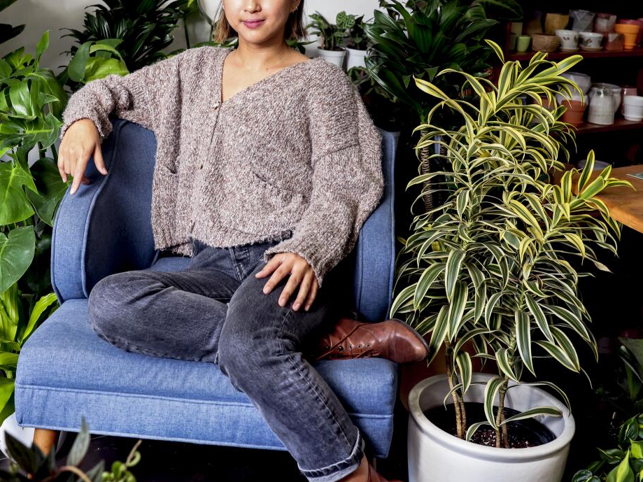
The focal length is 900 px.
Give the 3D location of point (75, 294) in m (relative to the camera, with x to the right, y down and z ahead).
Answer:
(-0.59, 0.13, 2.17)

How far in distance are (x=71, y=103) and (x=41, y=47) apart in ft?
1.00

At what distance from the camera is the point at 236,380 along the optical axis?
1884 millimetres

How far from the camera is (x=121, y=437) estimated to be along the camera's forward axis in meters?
2.34

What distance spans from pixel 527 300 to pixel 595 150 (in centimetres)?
313

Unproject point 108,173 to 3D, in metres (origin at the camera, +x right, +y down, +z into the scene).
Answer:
(-0.52, -0.17, 2.21)

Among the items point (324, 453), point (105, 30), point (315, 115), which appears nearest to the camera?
point (324, 453)

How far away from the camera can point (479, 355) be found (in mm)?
1986

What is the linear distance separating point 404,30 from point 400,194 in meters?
0.56

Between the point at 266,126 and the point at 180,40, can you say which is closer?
the point at 266,126

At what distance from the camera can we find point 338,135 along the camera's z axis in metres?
2.16

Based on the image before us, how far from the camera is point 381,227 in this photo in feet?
6.94

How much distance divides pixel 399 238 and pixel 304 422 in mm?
613

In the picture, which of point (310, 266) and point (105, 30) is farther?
point (105, 30)

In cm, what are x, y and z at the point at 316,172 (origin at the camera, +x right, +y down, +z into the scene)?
(-1, -17, 216)

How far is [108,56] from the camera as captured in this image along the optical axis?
2.59 meters

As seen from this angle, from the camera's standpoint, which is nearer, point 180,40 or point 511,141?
point 511,141

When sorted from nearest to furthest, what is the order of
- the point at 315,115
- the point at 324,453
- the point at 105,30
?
1. the point at 324,453
2. the point at 315,115
3. the point at 105,30

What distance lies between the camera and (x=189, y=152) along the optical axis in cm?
229

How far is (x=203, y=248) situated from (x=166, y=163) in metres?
0.24

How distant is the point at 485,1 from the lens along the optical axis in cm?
260

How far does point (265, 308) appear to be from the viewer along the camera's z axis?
1.91 m

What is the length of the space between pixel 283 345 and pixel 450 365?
0.40 meters
